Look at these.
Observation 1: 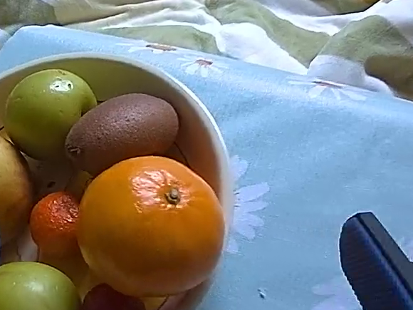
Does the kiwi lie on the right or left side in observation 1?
left
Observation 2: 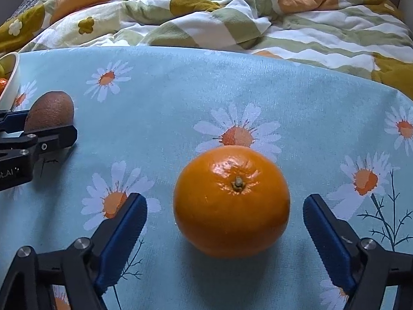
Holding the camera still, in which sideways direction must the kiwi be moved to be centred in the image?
right
